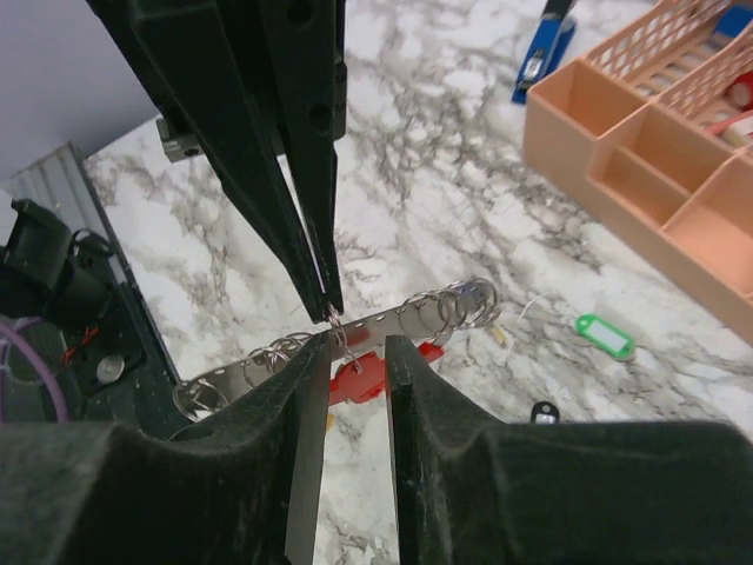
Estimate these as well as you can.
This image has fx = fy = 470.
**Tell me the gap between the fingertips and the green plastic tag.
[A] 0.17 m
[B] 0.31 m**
B

